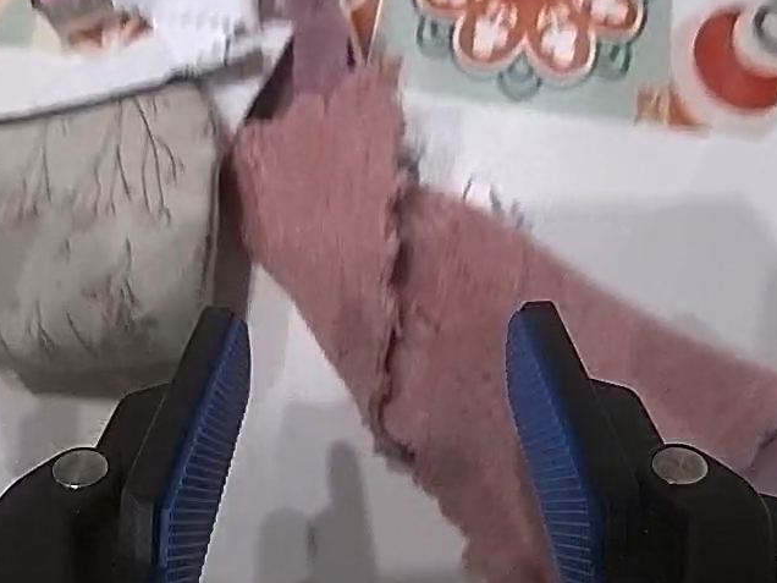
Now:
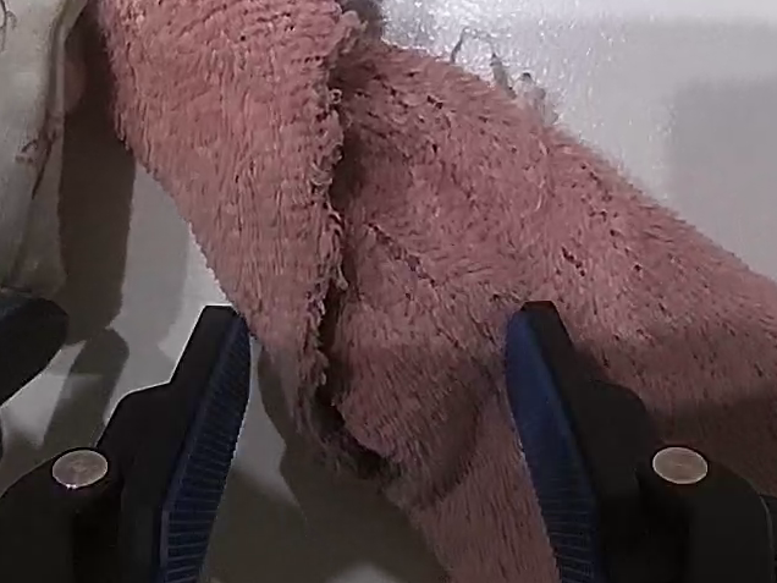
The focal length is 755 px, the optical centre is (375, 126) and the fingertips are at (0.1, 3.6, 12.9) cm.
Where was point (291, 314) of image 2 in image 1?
[363, 359]
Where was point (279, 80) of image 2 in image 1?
[359, 209]
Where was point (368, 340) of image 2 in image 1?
[411, 381]
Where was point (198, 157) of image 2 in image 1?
[304, 258]
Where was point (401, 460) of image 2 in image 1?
[436, 472]
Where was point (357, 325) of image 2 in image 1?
[404, 369]
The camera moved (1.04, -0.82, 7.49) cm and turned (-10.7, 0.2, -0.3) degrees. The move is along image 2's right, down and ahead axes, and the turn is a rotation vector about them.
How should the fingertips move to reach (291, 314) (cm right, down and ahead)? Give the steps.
Same point in image 1: (363, 359)
Lens distortion: small
Without the rotation = (363, 359) rotated by (10.7, -0.2, 0.3) degrees = (360, 211)
Parallax in y = 211 - 314 = -103 px
Pixels from centre = 211 - 126 = 85 px
Depth = (focal length * move down - pixels from centre * move ahead) / parallax = (755 * (-0.82) - 85 * 7.49) / (-103) = (-619.1 - 636.65) / (-103) = -1255.75 / (-103) = 12.2 cm
Right of the camera = (x - centre x) * depth / focal length = (291 - 375) * 12.2 / 755 = -1.4 cm
Down from the camera = (y - centre y) * depth / focal length = (314 - 126) * 12.2 / 755 = 3.0 cm
From the fingertips = (right, down, depth) - fingertips = (-1.4, 3.0, 12.2) - (0.1, 3.6, 12.9) = (-1.5, -0.6, -0.7) cm
Between the fingers? yes
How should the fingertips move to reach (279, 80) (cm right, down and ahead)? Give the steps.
Same point in image 1: (359, 209)
Lens distortion: small
Without the rotation = (359, 209) rotated by (10.7, -0.2, 0.3) degrees = (356, 67)
Parallax in x = 356 - 279 = 77 px
Pixels from centre = 356 - 375 = -19 px
Depth = (focal length * move right - pixels from centre * move ahead) / parallax = (755 * 1.04 - (-19) * 7.49) / 77 = (785.2 - (-142.31)) / 77 = 927.51 / 77 = 12.0 cm
Right of the camera = (x - centre x) * depth / focal length = (279 - 375) * 12.0 / 755 = -1.5 cm
Down from the camera = (y - centre y) * depth / focal length = (80 - 126) * 12.0 / 755 = -0.7 cm
From the fingertips = (right, down, depth) - fingertips = (-1.5, -0.7, 12.0) - (0.1, 3.6, 12.9) = (-1.6, -4.3, -0.9) cm
Between the fingers? no
